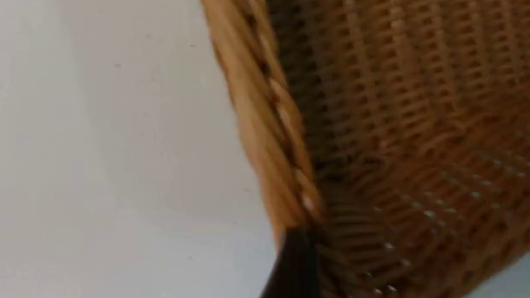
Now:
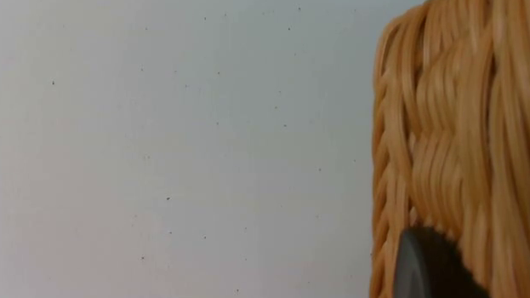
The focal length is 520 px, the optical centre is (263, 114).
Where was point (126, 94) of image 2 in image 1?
out of view
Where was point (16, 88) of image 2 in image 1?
out of view
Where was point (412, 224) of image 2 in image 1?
moved
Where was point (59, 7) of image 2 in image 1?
out of view
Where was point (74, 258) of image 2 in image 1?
[24, 58]
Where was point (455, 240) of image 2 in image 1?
on the gripper
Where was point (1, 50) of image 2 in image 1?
out of view
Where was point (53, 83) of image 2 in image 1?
out of view
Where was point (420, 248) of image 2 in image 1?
on the gripper
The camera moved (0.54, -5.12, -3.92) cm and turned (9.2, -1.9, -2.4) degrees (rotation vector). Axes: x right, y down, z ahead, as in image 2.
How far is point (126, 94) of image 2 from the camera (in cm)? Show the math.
Same point in image 1: out of view, so can't triangulate
Depth: about 22.3 cm
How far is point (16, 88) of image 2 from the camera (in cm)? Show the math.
Same point in image 1: out of view, so can't triangulate
Depth: about 20.5 cm
